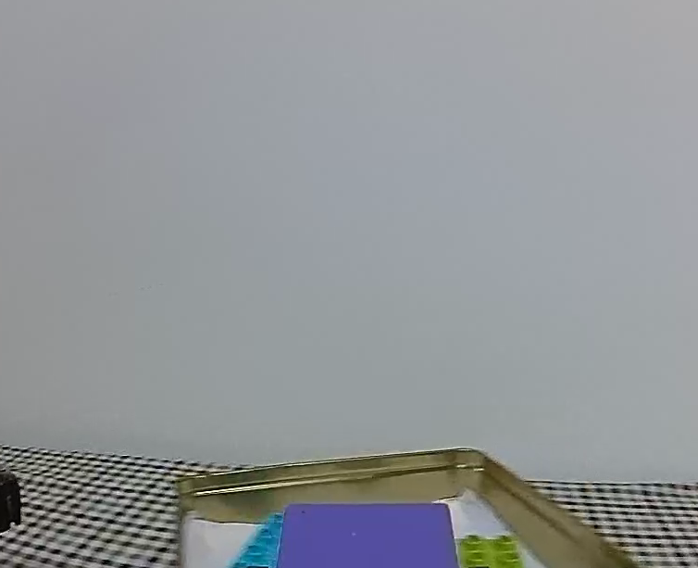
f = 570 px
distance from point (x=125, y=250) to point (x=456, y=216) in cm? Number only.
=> 26.4
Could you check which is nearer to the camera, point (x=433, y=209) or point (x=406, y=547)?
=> point (x=406, y=547)
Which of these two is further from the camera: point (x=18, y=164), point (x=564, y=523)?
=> point (x=18, y=164)
